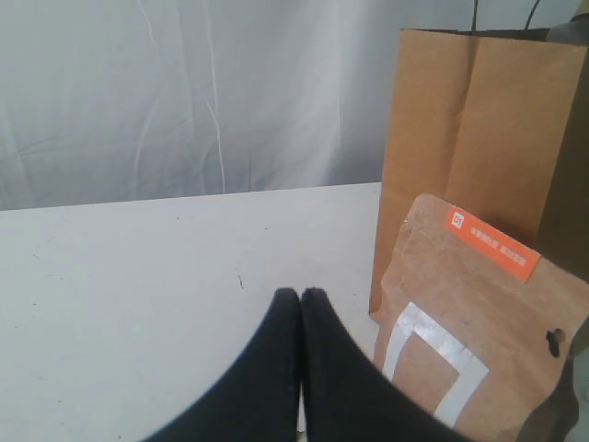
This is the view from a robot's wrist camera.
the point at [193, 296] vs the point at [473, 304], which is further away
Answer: The point at [193, 296].
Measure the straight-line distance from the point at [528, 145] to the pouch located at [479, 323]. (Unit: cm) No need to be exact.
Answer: 11 cm.
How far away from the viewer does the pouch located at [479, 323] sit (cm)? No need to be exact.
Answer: 25 cm.
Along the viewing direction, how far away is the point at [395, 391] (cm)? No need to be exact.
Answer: 7 cm.
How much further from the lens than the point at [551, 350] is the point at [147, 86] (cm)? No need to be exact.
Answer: 53 cm.
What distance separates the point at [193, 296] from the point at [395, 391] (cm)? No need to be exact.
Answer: 44 cm.
